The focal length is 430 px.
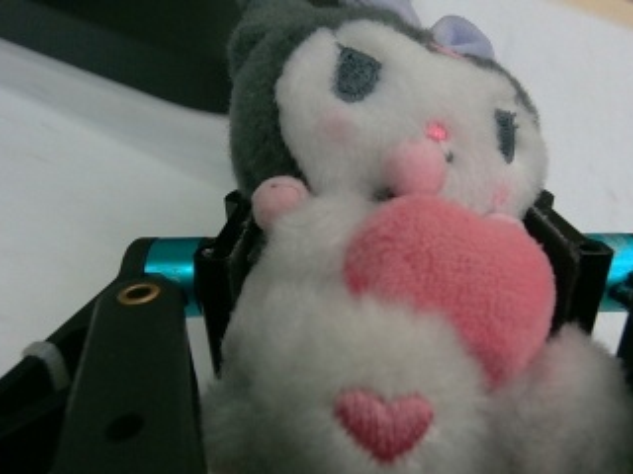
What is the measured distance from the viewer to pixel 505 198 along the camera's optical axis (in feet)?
0.268

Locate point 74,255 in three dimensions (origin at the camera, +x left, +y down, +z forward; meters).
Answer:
(0.079, 0.006, 0.147)

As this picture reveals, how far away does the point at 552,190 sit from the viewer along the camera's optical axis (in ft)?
0.568

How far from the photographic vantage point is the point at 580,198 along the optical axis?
0.565ft

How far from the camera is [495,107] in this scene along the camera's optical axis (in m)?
0.083

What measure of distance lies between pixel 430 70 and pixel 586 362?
5.9 cm

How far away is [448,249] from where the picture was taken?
61 millimetres

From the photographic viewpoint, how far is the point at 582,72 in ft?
0.698

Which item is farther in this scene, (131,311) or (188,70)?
(188,70)

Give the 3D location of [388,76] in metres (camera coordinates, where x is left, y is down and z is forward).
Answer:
(-0.014, -0.031, 0.081)

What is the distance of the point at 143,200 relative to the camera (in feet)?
0.523

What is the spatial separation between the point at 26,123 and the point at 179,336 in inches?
6.01

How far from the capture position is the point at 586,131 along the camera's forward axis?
0.630ft

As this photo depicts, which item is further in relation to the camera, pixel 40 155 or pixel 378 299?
pixel 40 155

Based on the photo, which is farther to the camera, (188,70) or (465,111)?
(188,70)

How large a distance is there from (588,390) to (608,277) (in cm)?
3.2
